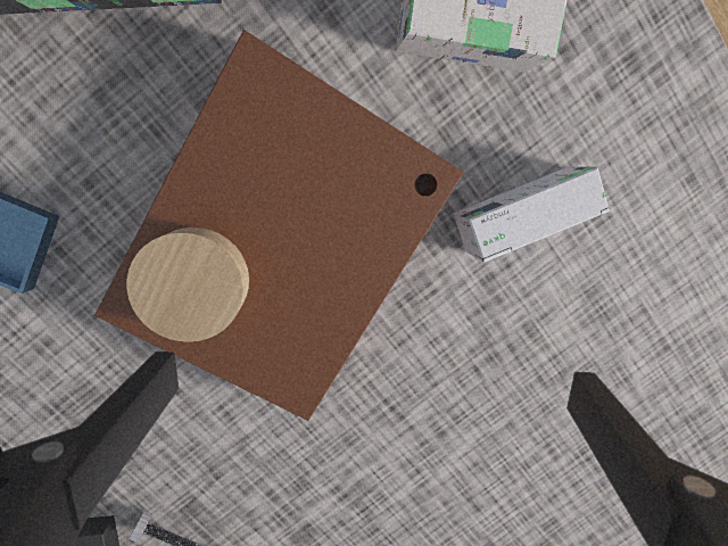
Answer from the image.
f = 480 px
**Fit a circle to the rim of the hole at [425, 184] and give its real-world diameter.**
~10 mm

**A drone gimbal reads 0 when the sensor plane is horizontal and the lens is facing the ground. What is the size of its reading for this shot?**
~14°

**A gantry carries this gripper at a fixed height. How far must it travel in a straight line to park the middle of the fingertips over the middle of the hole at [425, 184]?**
~57 mm

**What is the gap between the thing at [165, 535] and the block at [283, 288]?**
~99 mm

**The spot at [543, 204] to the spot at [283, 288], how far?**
~123 mm

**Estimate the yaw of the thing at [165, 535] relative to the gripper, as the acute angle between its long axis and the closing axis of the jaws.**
~29°

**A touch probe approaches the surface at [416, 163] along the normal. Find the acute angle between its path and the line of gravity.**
~0°

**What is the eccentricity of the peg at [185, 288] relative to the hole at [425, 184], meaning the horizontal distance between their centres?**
~109 mm

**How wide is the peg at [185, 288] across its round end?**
~46 mm

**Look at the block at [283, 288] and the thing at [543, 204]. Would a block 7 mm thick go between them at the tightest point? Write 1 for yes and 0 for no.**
1

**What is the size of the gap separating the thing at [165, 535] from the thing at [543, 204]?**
~216 mm

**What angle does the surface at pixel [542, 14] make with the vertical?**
~90°

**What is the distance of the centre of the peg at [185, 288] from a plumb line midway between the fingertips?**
~68 mm

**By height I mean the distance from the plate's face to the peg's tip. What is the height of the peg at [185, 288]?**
~17 mm

